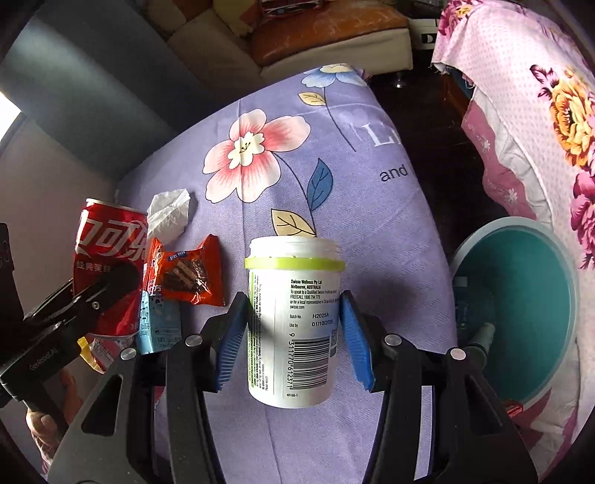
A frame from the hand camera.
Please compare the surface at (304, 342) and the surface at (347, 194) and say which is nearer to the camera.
The surface at (304, 342)

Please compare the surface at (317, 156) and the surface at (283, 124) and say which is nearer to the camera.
The surface at (317, 156)

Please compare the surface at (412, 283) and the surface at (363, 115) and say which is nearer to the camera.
The surface at (412, 283)

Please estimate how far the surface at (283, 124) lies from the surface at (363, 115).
Roughly 10.8 centimeters

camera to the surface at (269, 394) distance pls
Roughly 9.5 centimeters

